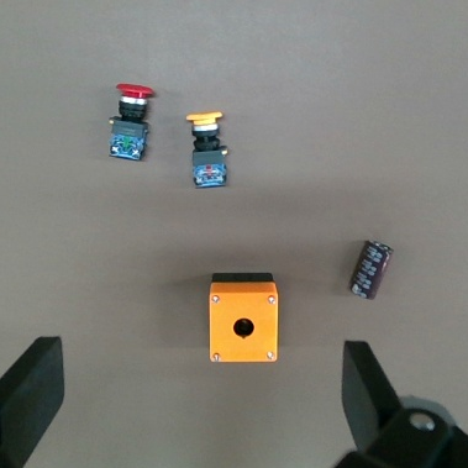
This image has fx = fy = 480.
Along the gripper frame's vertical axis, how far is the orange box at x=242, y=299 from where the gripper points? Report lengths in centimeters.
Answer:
down: 10.5
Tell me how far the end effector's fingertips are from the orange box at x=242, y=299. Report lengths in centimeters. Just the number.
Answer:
34.3
